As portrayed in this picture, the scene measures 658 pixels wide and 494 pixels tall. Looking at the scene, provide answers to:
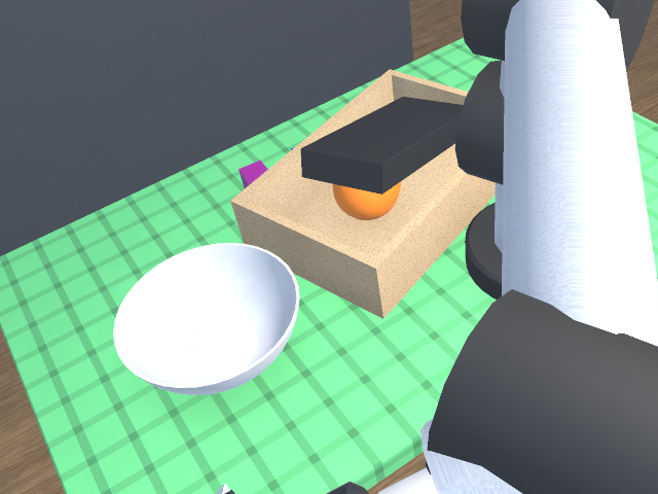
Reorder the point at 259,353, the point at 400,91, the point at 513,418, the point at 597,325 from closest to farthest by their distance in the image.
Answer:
the point at 513,418
the point at 597,325
the point at 259,353
the point at 400,91

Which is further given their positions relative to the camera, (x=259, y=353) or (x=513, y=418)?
(x=259, y=353)

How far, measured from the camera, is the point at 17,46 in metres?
0.974

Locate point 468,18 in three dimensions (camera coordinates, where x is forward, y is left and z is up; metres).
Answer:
(0.580, -0.112, 0.184)

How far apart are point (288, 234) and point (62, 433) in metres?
0.293

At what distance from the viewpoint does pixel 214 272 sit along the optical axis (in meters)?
0.779

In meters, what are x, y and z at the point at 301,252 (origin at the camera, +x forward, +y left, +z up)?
(0.769, 0.029, -0.006)

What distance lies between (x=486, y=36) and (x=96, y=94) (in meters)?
0.674

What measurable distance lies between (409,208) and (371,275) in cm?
17.5

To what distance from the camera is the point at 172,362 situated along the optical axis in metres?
0.734

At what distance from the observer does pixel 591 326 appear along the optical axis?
34.5 centimetres

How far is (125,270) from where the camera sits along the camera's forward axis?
2.808ft

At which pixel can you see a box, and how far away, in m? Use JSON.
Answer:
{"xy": [382, 145], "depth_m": 0.739}

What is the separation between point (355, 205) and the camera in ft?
2.647

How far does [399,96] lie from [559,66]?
49.4 cm

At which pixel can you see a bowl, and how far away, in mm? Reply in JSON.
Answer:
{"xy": [208, 318], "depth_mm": 774}

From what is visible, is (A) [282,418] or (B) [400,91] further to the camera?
(B) [400,91]

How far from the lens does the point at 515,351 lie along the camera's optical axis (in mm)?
331

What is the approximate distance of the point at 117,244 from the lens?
2.925 feet
